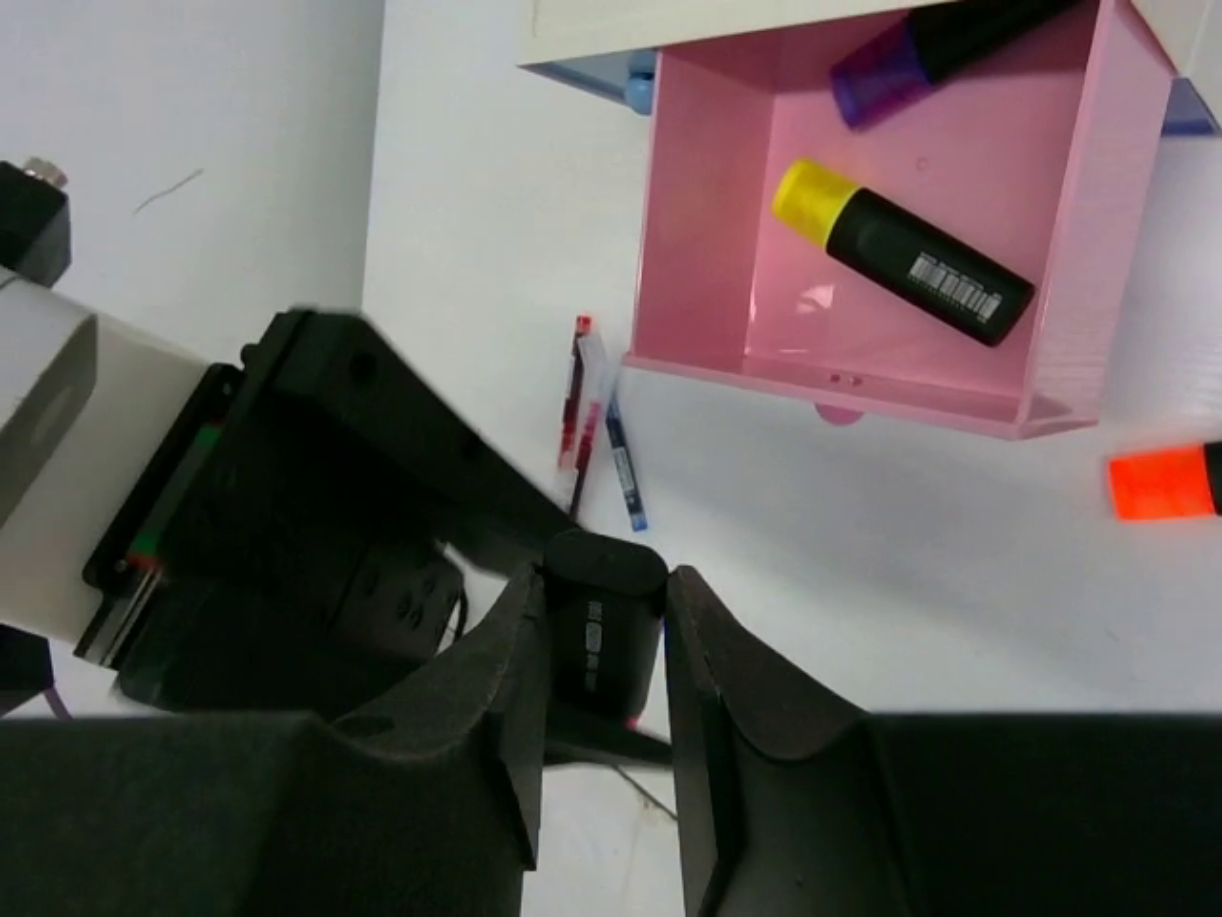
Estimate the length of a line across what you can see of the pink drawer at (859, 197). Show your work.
Actual size ≈ 15.9 cm
Opposite edges: (652, 175), (1136, 228)
Size in the image = √((1136 - 652)² + (228 - 175)²) = 487 px
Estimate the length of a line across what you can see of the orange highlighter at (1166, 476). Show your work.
Actual size ≈ 2.5 cm
Opposite edges: (1164, 451), (1170, 517)
Size in the image = √((1170 - 1164)² + (517 - 451)²) = 66 px
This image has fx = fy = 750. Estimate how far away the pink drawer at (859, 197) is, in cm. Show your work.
Distance = focal length × actual size / size in the image = 750 × 15.9 / 487 = 24.5 cm
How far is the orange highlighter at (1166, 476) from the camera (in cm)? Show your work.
Distance = focal length × actual size / size in the image = 750 × 2.5 / 66 = 28.4 cm
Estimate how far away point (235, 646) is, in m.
0.132
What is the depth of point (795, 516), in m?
0.420
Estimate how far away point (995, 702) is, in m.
0.347
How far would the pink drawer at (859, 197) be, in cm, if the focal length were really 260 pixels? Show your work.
Distance = focal length × actual size / size in the image = 260 × 15.9 / 487 = 8.5 cm
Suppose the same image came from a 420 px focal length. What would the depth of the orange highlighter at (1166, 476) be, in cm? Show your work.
Distance = focal length × actual size / size in the image = 420 × 2.5 / 66 = 15.9 cm
